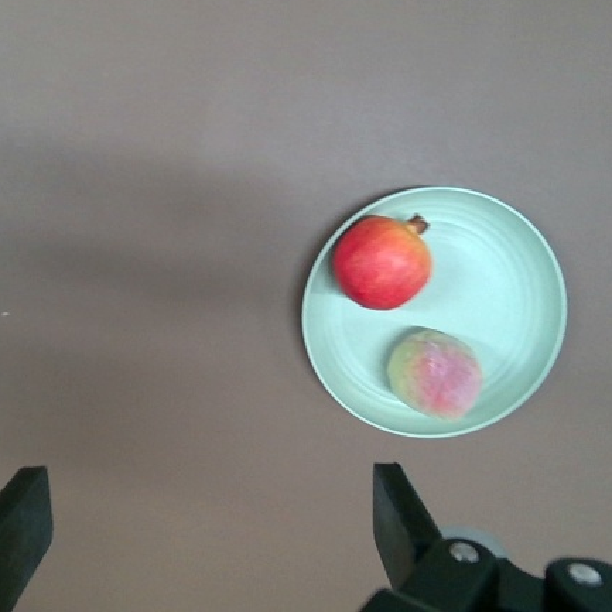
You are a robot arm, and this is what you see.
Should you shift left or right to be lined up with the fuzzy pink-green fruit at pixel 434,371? right
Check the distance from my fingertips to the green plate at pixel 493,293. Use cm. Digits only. 39.9
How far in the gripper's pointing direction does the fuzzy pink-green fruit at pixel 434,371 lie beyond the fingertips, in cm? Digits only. 27.1
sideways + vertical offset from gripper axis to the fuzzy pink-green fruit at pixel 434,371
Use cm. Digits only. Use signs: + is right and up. 16.4, -5.0
